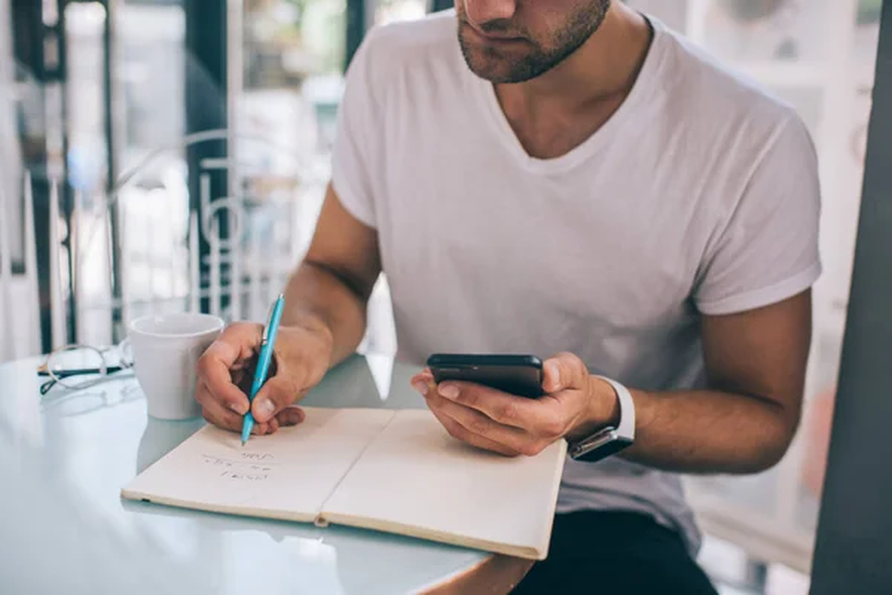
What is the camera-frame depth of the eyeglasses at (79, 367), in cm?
104.6
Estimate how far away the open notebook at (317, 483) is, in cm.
72.2
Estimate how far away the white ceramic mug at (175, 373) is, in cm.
87.4
